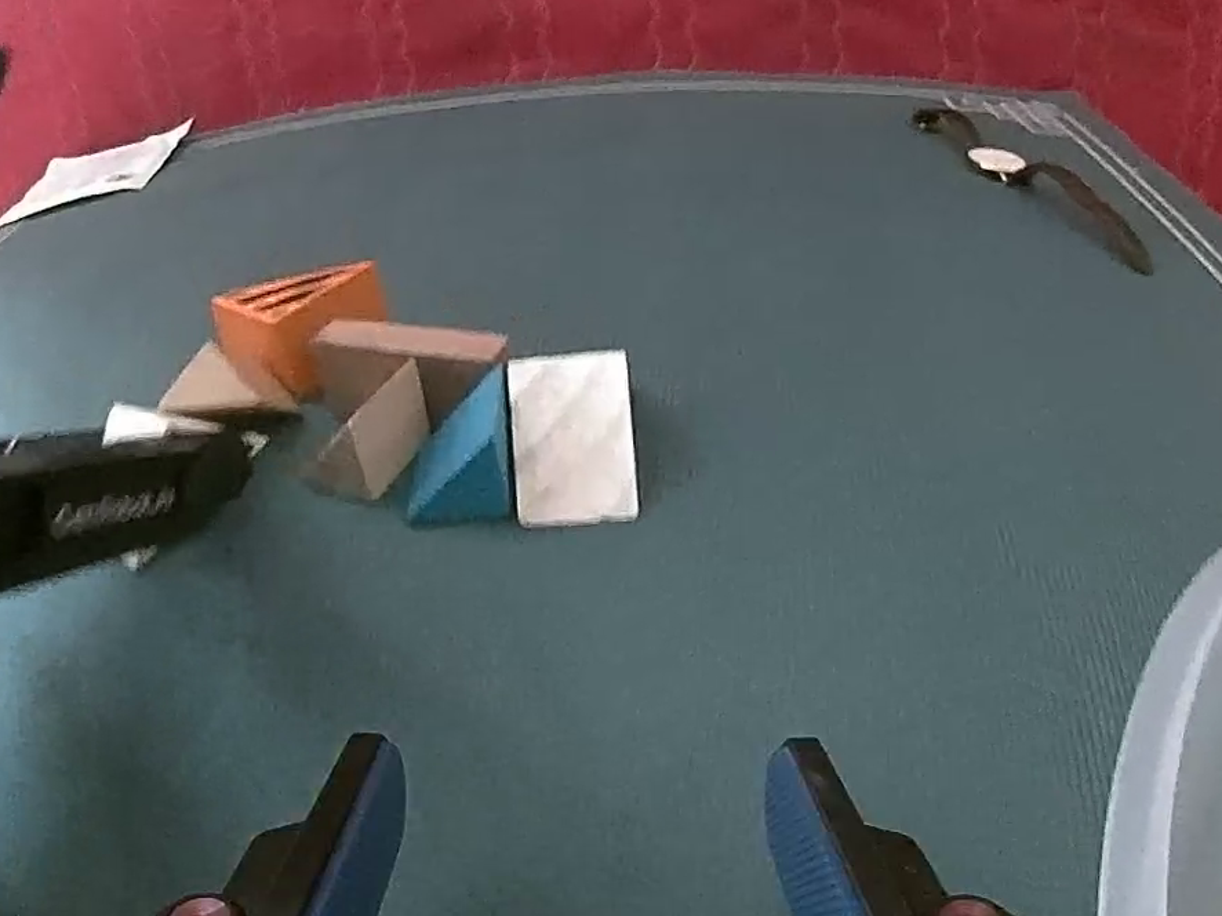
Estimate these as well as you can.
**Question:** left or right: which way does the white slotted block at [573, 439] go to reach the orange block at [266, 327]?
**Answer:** left

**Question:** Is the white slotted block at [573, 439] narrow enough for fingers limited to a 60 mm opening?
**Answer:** yes

